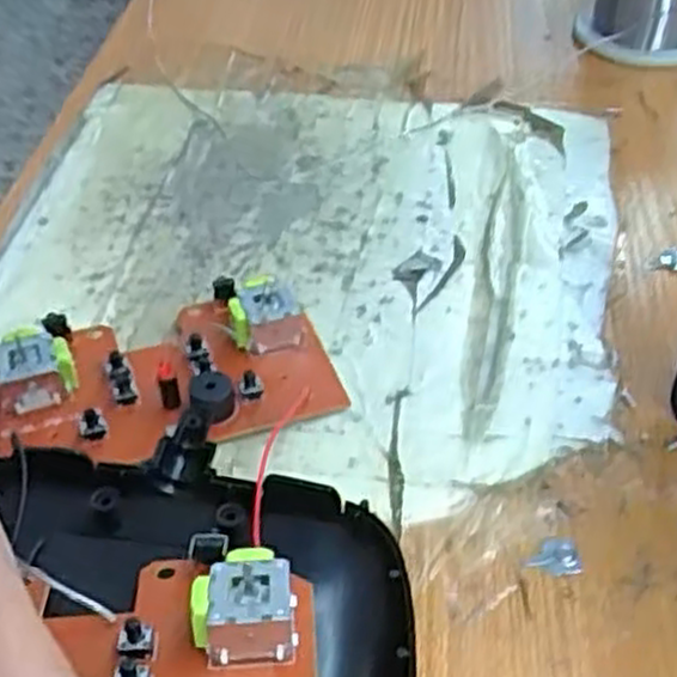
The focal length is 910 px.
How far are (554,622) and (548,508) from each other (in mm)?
33

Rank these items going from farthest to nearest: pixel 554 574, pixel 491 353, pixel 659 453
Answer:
pixel 491 353 > pixel 659 453 > pixel 554 574

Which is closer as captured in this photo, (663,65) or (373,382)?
(373,382)

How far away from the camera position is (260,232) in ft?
1.041

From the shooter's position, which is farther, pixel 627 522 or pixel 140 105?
pixel 140 105

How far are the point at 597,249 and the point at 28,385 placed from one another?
0.181 metres

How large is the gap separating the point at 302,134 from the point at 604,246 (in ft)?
0.415

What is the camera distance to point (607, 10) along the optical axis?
1.374 ft

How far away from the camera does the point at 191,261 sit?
1.005 feet

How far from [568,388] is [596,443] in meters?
0.021

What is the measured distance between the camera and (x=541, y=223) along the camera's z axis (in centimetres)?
31.5

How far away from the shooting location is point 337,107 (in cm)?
37.5

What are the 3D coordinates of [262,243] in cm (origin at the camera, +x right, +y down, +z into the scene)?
(-2.5, -3.1, 31.3)

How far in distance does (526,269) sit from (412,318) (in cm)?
4.5

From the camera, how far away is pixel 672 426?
0.245m

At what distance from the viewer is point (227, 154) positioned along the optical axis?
35.5cm

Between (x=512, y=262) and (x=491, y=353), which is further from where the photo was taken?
(x=512, y=262)

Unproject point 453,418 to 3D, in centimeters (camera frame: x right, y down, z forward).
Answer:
(3.2, 2.2, 25.0)

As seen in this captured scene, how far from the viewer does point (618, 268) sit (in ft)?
0.971

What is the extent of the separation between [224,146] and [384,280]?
100 millimetres

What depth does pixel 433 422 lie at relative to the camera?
24.9cm

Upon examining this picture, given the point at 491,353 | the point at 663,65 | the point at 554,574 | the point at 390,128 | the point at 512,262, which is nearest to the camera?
the point at 554,574

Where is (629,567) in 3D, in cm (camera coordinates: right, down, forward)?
(7.1, 5.6, 21.3)
